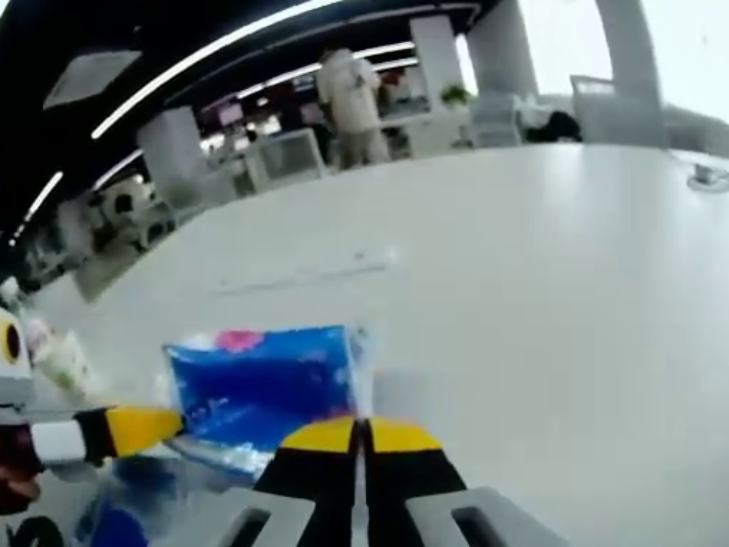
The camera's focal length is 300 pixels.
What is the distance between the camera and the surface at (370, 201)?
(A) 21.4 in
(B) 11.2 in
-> A
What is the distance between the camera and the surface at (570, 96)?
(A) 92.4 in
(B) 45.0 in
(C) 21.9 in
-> A
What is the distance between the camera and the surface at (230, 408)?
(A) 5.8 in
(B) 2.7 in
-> A
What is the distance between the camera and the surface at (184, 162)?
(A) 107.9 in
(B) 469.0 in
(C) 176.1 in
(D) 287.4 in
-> C
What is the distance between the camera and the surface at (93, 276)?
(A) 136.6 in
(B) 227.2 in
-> A
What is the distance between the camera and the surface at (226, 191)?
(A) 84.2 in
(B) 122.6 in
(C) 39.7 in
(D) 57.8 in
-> B
